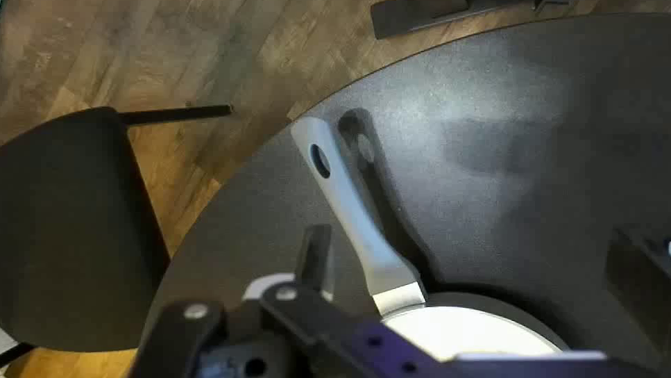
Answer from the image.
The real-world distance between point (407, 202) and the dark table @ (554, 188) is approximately 14.0 cm.
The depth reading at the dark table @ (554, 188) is 45.9 cm.
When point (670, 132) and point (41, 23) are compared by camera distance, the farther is point (41, 23).
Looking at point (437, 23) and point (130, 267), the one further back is point (437, 23).
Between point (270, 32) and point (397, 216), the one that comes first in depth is point (397, 216).
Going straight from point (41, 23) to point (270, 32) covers 71.6 cm.
